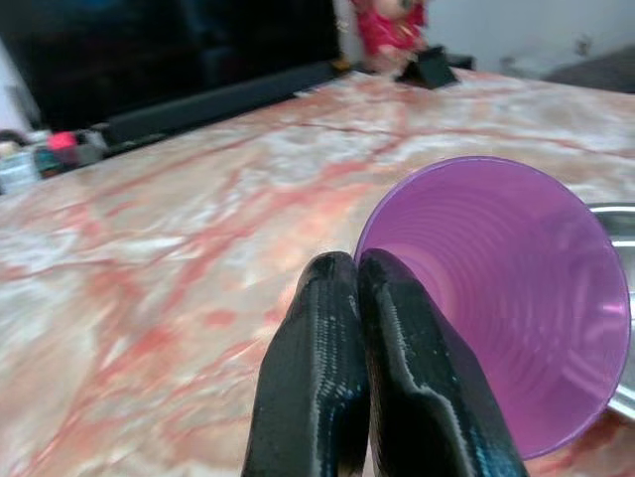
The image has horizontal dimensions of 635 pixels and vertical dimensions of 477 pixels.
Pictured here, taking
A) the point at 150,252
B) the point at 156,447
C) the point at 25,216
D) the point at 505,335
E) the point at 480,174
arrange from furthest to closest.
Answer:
1. the point at 25,216
2. the point at 150,252
3. the point at 156,447
4. the point at 505,335
5. the point at 480,174

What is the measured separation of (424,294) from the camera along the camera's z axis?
0.241 feet

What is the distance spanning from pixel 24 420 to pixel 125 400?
0.07 m

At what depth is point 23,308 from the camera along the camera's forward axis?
378mm

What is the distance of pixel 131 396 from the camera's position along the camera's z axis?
274 millimetres

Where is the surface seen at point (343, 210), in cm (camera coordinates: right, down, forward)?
(2.5, -3.0, 41.6)

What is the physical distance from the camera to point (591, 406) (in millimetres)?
101

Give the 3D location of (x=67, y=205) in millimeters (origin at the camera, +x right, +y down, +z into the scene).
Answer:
(-357, -49, 568)

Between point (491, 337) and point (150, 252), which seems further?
point (150, 252)

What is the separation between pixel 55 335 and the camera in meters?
0.34

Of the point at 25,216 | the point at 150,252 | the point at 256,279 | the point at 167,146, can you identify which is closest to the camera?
the point at 256,279

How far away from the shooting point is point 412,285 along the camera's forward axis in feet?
0.25

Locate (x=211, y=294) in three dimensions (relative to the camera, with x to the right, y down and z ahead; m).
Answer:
(-0.092, 0.047, 0.345)

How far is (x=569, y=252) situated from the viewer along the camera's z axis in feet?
0.38

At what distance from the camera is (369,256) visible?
0.09 metres

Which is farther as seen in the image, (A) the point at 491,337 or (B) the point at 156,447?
(B) the point at 156,447

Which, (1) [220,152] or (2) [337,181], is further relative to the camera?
(1) [220,152]

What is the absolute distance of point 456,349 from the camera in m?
0.06

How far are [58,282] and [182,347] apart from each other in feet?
0.64

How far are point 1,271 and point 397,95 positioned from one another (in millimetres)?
630

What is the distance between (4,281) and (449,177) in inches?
19.21

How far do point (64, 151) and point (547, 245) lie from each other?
1297 mm

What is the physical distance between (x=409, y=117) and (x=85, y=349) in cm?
51.0
